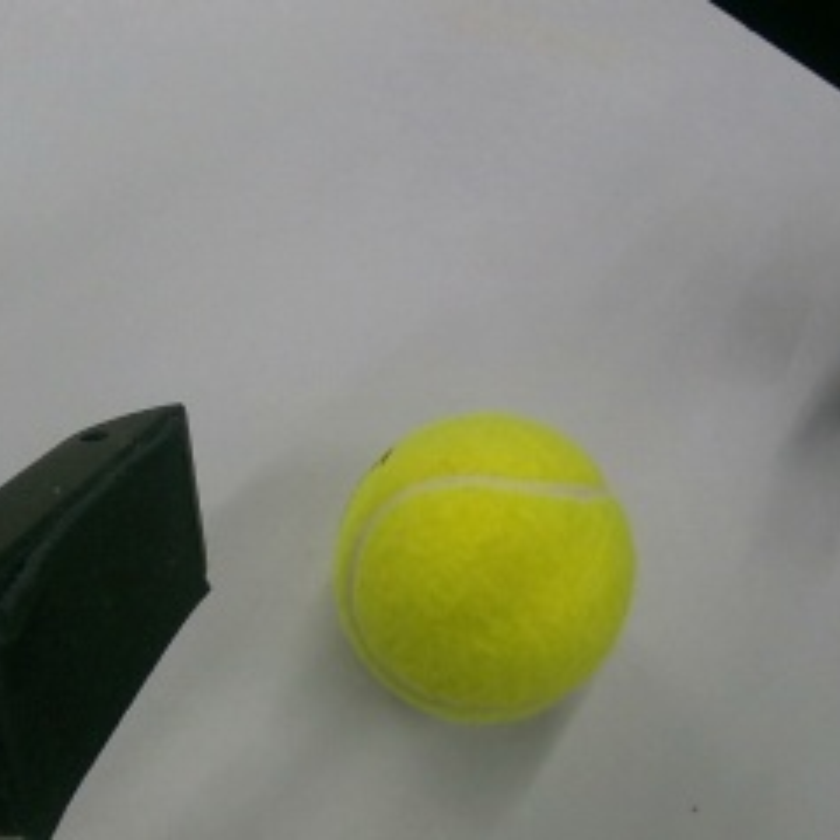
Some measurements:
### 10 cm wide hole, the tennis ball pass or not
Yes

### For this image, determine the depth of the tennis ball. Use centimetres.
14.0 cm

